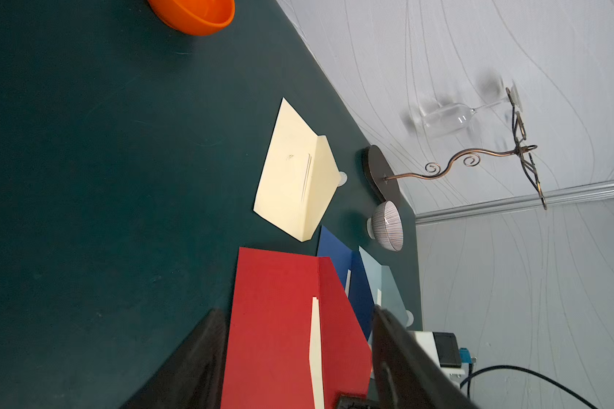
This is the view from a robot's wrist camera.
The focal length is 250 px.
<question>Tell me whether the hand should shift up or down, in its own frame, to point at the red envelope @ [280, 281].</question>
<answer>Down.</answer>
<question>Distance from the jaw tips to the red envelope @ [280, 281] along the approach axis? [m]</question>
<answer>0.176 meters.</answer>
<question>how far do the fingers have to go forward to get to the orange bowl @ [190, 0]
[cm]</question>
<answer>32.2 centimeters.</answer>
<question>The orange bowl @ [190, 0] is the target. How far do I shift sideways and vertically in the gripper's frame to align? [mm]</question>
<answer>141 millimeters left, then 146 millimeters up.</answer>
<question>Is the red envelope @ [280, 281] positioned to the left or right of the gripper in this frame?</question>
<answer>Left.</answer>
